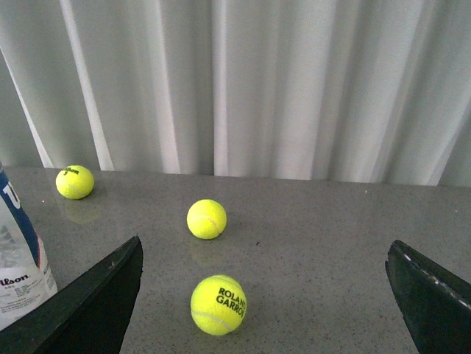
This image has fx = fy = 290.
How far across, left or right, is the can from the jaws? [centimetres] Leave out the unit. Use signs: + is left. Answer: +22.5
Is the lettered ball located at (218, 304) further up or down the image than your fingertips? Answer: down
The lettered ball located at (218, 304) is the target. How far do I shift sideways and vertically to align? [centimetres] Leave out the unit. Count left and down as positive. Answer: +2.8, +20.6
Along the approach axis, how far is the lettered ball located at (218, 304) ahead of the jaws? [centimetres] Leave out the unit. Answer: 13.3
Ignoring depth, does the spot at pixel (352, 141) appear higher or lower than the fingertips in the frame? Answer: higher
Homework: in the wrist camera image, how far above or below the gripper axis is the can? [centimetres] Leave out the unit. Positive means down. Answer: +17.0
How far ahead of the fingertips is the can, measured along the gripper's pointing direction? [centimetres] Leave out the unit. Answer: 13.2
